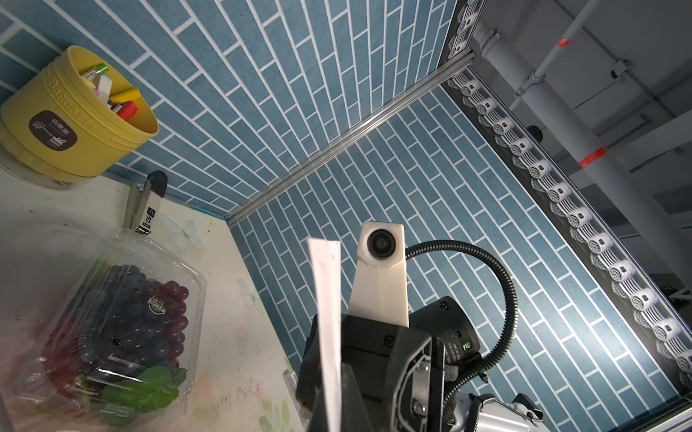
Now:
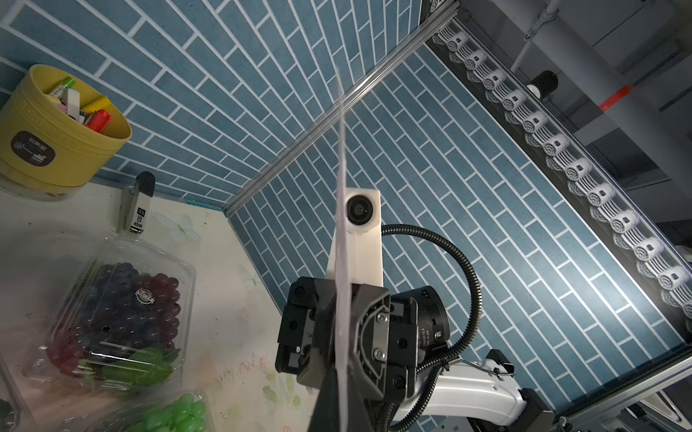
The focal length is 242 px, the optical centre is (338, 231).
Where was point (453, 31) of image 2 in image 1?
[467, 78]
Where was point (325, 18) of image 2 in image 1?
[359, 48]
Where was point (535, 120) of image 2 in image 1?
[541, 167]
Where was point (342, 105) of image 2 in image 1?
[358, 131]
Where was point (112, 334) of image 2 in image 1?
[120, 348]
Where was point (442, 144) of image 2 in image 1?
[453, 179]
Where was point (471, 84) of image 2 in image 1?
[482, 128]
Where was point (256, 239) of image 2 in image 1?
[257, 253]
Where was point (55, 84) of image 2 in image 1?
[88, 68]
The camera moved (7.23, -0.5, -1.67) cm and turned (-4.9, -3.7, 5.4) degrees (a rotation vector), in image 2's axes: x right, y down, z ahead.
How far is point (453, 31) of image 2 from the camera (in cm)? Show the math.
In image 1: (467, 78)
Lens distortion: small, but non-square pixels can throw off triangulation
Estimated depth ≈ 75.4 cm
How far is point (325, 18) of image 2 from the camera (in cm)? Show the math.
In image 1: (359, 48)
Lens distortion: small, but non-square pixels can throw off triangulation
Estimated depth ≈ 55.0 cm
